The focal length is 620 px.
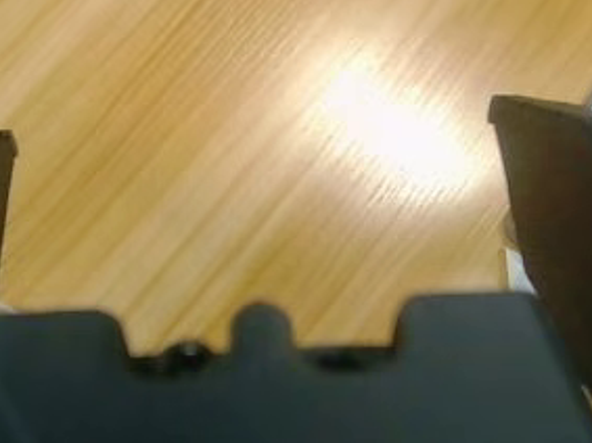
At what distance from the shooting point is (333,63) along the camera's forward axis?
301 mm

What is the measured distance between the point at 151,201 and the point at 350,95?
109 mm

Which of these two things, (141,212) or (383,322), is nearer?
(141,212)

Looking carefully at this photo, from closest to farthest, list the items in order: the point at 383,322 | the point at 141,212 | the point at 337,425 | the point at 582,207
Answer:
the point at 337,425 → the point at 582,207 → the point at 141,212 → the point at 383,322

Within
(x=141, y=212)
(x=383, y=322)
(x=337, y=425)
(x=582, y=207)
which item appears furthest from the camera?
(x=383, y=322)

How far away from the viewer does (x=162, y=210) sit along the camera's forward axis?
0.935 ft

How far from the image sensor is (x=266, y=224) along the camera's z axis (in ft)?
0.964

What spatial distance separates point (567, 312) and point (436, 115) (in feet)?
0.726

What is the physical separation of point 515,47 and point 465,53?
27 mm

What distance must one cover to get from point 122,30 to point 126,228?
9.4cm

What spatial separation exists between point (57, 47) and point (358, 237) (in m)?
0.168

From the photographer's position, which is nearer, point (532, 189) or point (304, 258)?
point (532, 189)

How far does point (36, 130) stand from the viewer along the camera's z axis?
0.274m

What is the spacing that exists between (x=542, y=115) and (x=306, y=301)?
20.0 cm

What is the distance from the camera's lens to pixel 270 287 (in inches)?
11.57

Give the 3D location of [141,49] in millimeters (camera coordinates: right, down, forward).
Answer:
(-73, -82, 284)

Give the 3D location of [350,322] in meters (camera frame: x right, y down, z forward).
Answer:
(0.025, 0.048, 0.301)

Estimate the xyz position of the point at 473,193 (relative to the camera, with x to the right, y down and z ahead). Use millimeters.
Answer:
(87, -14, 313)

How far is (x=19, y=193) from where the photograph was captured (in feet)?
0.897

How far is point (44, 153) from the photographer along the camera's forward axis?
0.275 metres

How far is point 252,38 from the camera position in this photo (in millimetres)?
294

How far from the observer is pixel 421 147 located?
1.013ft
